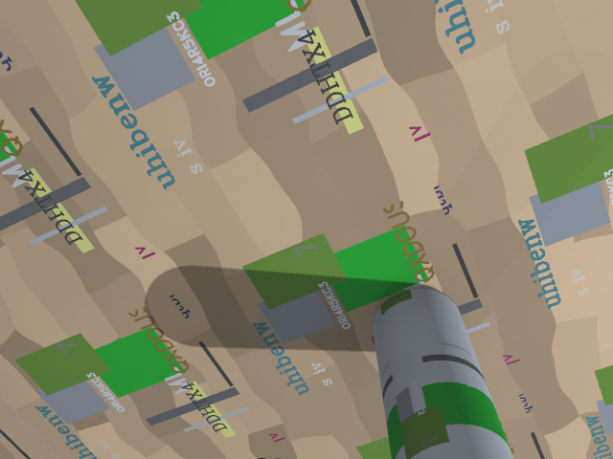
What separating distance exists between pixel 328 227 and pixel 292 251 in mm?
26

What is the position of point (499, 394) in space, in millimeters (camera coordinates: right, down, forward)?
(128, 110, 384)

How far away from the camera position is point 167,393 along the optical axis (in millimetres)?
386

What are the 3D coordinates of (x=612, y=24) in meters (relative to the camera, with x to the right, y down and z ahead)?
(0.143, -0.096, 0.271)

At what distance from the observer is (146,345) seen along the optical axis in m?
0.367

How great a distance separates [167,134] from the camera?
0.981ft

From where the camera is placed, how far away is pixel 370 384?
381 mm

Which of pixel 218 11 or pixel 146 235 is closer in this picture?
pixel 218 11

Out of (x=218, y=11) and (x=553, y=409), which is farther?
(x=553, y=409)

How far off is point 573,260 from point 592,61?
114 millimetres

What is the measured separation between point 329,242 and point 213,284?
0.074 m

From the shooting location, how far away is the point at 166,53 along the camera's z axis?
27.9cm

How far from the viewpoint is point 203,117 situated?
0.294 m

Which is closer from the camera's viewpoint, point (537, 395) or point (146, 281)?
point (146, 281)

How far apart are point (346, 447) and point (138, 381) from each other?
152 mm

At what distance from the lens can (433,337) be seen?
0.299 metres

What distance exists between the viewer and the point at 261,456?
1.362 ft
